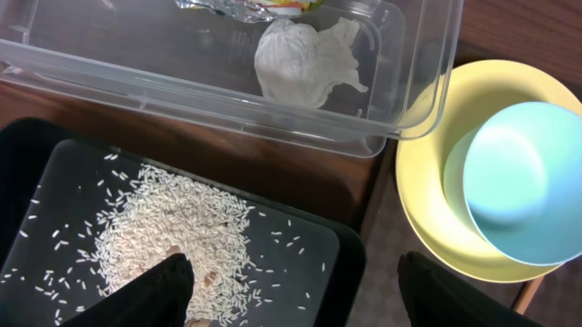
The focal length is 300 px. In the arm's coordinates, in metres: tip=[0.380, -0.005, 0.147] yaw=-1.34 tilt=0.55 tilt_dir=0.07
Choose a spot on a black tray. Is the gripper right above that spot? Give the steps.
Black tray: pixel (51, 157)
Spot straight below the gripper: (273, 219)
Gap right in the image: about -0.181 m
Gap up in the image: about 0.049 m
Image right, in the arm's axes = (cos(yaw), sin(yaw)) = (cos(-1.34), sin(-1.34)) = (0.229, -0.973)
Image up, in the arm's axes = (-sin(yaw), cos(yaw)) = (0.973, 0.229)
Move = gap right * image right + gap up * image up = -0.181 * (0.229, -0.973) + 0.049 * (0.973, 0.229) = (0.006, 0.187) m
New position = tip + move = (0.380, -0.005) + (0.006, 0.187) = (0.386, 0.182) m
Distance to move = sqrt(0.006^2 + 0.187^2) = 0.187 m
Lined up (within 0.02 m)? 0.187 >= 0.02, so no
